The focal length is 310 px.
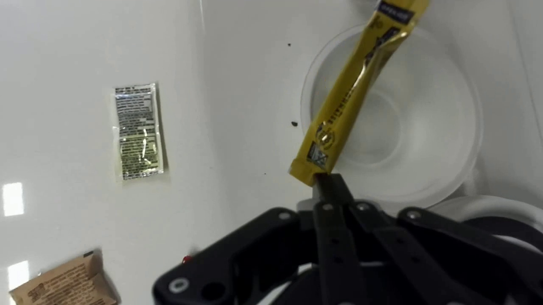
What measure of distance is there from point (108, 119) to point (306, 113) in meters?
0.17

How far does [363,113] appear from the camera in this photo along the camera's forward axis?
0.30 m

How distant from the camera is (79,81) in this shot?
254mm

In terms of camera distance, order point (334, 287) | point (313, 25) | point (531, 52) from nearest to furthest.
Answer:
point (334, 287) < point (313, 25) < point (531, 52)

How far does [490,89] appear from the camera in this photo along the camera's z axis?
12.87 inches

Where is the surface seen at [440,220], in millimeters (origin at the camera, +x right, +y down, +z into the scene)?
(62, 25, 116)

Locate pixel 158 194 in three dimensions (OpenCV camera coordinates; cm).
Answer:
(-9.5, 3.3, 25.7)

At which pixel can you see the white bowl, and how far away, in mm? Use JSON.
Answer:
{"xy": [441, 110], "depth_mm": 282}

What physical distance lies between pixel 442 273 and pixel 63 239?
26.3 cm

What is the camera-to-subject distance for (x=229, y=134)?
0.893ft

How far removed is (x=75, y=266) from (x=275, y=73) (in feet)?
0.74

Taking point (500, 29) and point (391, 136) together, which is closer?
point (391, 136)

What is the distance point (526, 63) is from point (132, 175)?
0.42m

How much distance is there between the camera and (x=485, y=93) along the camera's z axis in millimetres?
325

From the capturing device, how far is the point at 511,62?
33.5cm

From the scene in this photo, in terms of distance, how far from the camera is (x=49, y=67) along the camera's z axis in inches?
9.90

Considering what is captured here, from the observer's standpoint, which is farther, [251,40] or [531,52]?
[531,52]

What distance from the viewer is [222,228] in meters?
0.26
